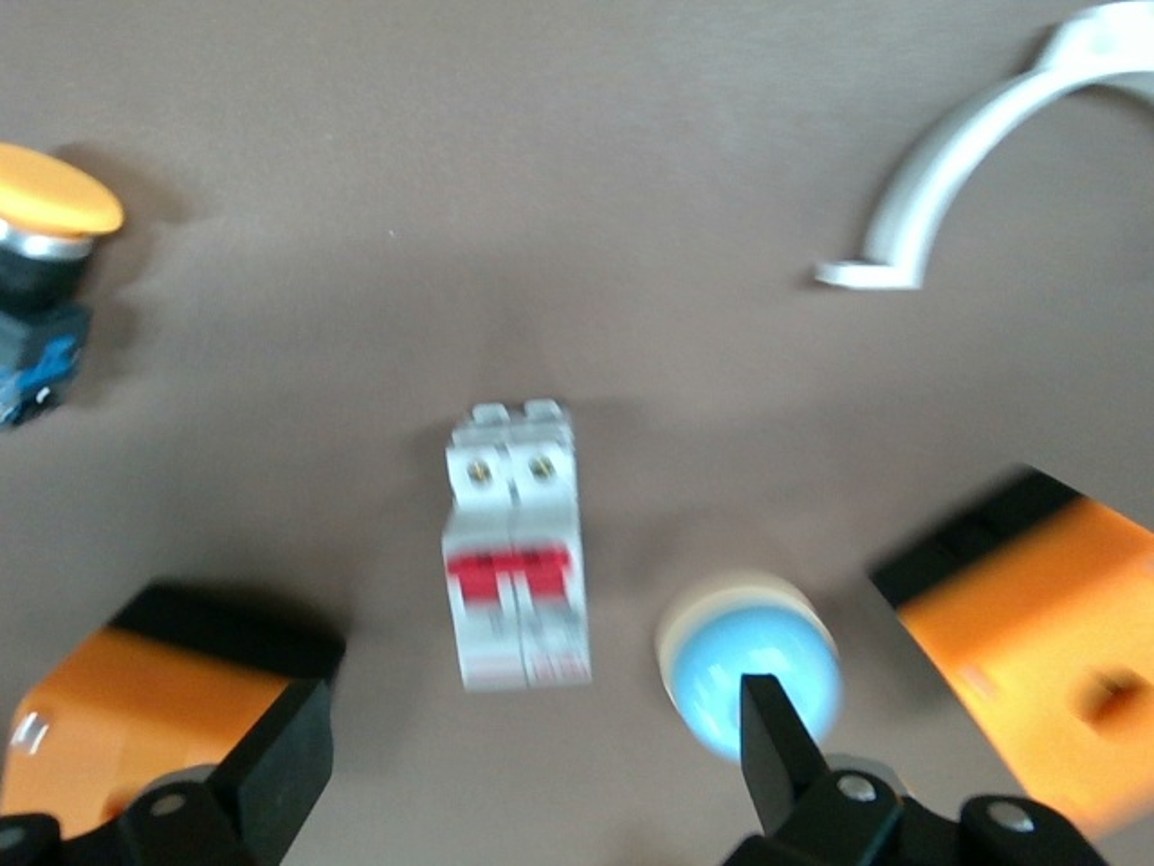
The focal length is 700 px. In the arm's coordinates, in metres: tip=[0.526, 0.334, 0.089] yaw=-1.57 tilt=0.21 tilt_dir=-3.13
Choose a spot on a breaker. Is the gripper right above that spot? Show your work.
Breaker: pixel (516, 549)
Spot straight below the gripper: (539, 626)
Gap right in the image ≈ -0.006 m
Gap up in the image ≈ 0.024 m
Image right, in the arm's axes = (cos(yaw), sin(yaw)) = (cos(-1.57), sin(-1.57)) = (0.001, -1.000)
Image up, in the arm's axes = (-sin(yaw), cos(yaw)) = (1.000, 0.001)
Move = gap right × image right + gap up × image up = -0.006 × (0.001, -1.000) + 0.024 × (1.000, 0.001) = (0.024, 0.006) m
New position = tip + move = (0.526, 0.334) + (0.024, 0.006) = (0.550, 0.340) m
Distance to move = √(0.024² + 0.006²) = 0.025 m
Lined up (within 0.02 m)? 0.025 ≥ 0.02, so no
